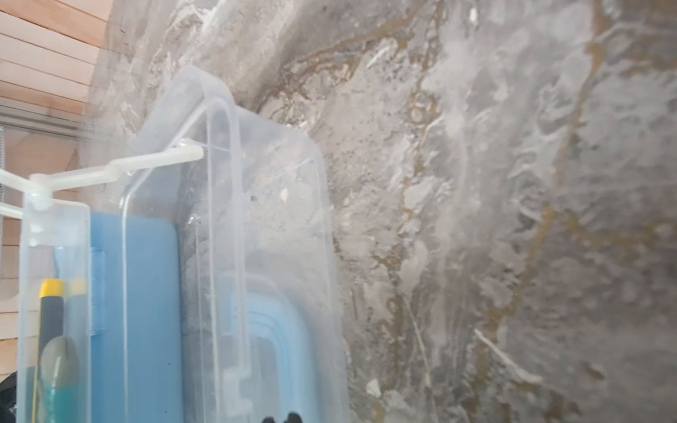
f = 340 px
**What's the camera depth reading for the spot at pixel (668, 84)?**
approx. 82 mm

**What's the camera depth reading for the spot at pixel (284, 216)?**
approx. 159 mm

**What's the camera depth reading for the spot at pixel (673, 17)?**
approx. 83 mm

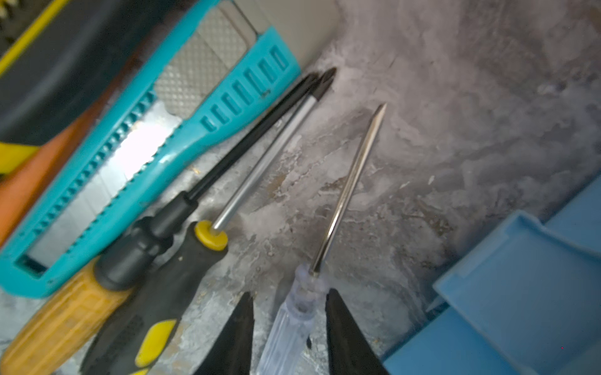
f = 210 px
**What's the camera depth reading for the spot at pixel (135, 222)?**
approx. 80 mm

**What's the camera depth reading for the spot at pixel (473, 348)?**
approx. 88 mm

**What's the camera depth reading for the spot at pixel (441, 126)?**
approx. 87 mm

